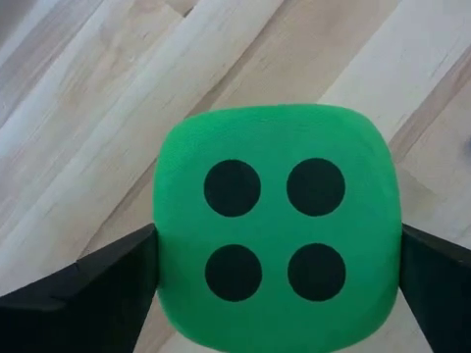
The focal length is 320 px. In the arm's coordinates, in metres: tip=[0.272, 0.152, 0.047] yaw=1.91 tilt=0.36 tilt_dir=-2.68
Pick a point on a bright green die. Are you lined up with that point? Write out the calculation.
Bright green die: pixel (275, 226)
Where the gripper would land: (278, 234)
Gap right in the picture ≈ -0.001 m
Gap up in the picture ≈ 0.006 m
Picture right, in the arm's axes = (cos(yaw), sin(yaw)) = (cos(1.91), sin(1.91)) = (-0.333, 0.943)
Picture up, in the arm's axes = (-sin(yaw), cos(yaw)) = (-0.943, -0.333)
Move = gap right × picture right + gap up × picture up = -0.001 × (-0.333, 0.943) + 0.006 × (-0.943, -0.333) = (-0.005, -0.003) m
Target = tip + move = (0.272, 0.152) + (-0.005, -0.003) = (0.267, 0.149) m
Length of the move = √((-0.005)² + (-0.003)²) = 0.006 m
Lined up (within 0.02 m)? 0.006 < 0.02, so yes
